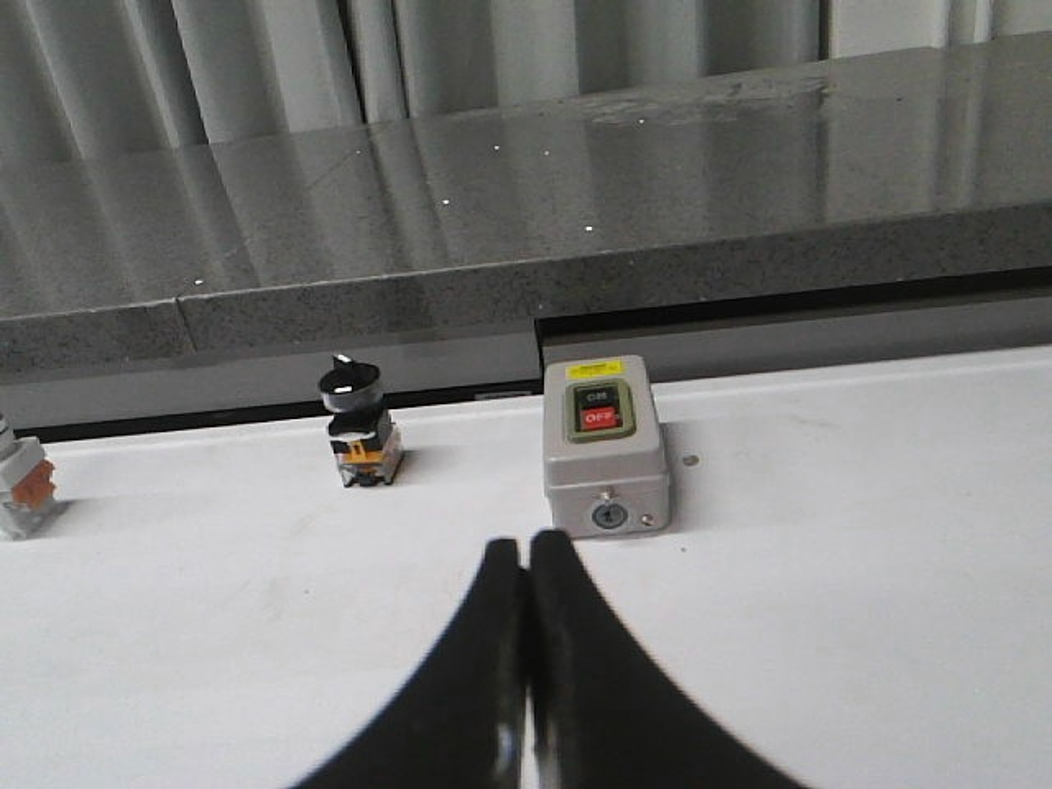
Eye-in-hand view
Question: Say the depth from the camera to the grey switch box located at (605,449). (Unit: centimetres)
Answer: 37.4

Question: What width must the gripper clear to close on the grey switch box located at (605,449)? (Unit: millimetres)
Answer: 58

